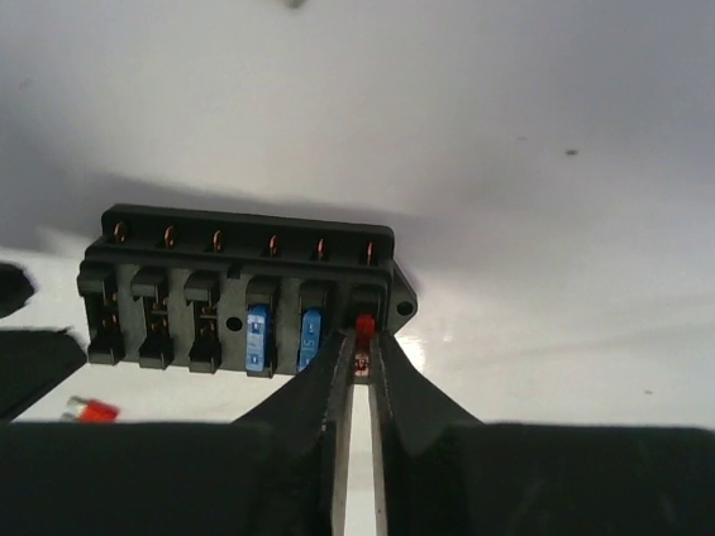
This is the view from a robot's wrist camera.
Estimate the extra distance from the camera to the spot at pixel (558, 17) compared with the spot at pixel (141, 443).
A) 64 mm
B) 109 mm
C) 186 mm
B
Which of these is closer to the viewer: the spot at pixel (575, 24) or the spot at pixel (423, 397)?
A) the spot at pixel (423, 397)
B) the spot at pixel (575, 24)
A
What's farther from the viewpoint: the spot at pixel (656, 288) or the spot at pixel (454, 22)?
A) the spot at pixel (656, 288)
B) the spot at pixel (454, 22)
A
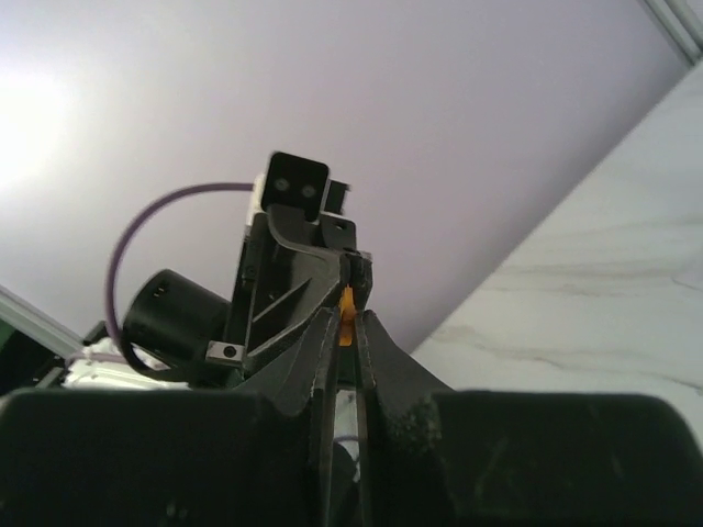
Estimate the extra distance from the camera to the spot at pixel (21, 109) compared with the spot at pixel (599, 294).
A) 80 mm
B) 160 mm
B
